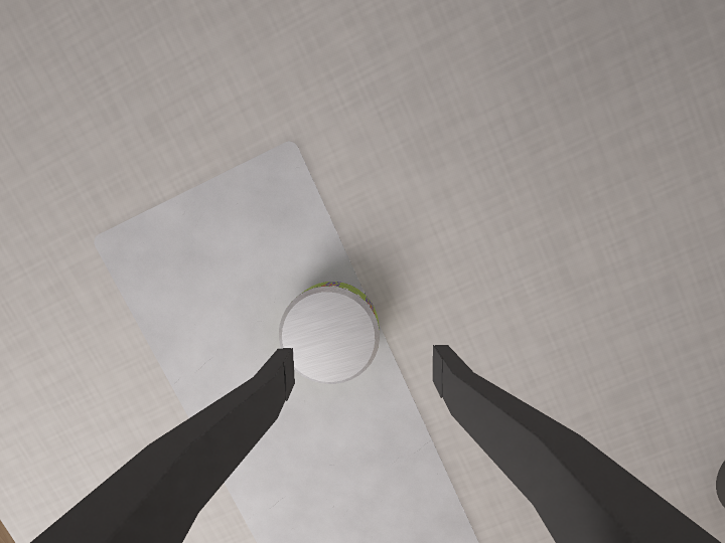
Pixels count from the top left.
Question: The surface at (295, 535) vs the surface at (343, 176): is the first one nearer the camera?
A) Yes
B) No
Answer: B

Question: The surface at (26, 508) vs the surface at (277, 146): is the first one nearer the camera?
A) Yes
B) No
Answer: B

Question: Camera distance of the can at (330, 332)?
A) 23.6 cm
B) 7.9 cm
C) 13.6 cm
Answer: A

Question: Could you estimate how far the surface at (668, 110) is from the camera?
A) 5.2 cm
B) 24.2 cm
C) 2.4 cm
D) 11.2 cm
Answer: B

Question: Tell me the distance from the camera to the surface at (560, 257).
A) 25.9 cm
B) 9.4 cm
C) 42.8 cm
D) 15.6 cm
Answer: A

Question: How far back from the lens is the surface at (468, 164)?
A) 12.8 cm
B) 6.5 cm
C) 49.6 cm
D) 25.2 cm
Answer: D

